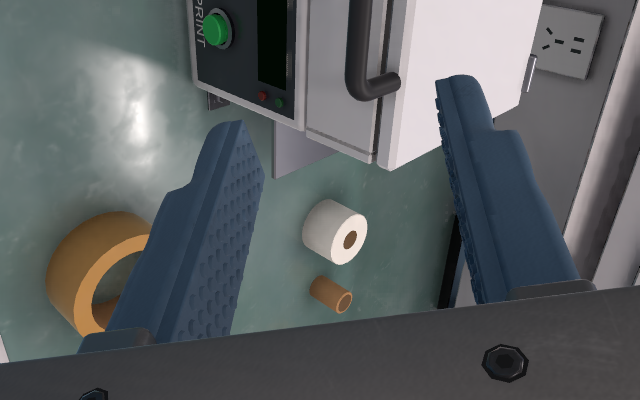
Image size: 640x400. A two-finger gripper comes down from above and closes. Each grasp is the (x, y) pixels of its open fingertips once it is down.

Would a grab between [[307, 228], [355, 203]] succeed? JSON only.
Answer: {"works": true}

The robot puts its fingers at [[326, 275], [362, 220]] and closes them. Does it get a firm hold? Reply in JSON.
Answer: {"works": false, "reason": "slips"}

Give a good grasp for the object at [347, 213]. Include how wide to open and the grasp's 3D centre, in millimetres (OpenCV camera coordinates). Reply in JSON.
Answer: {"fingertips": [[314, 261], [348, 198]], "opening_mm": 89, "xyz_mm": [14, 37, 698]}

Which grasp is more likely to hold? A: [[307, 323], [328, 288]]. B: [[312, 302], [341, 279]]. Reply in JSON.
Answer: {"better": "B", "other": "finger_hits_object"}

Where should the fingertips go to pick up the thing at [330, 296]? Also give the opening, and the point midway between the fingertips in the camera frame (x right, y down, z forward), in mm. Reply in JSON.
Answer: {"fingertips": [[316, 309], [337, 274]], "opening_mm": 54, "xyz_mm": [10, 123, 749]}

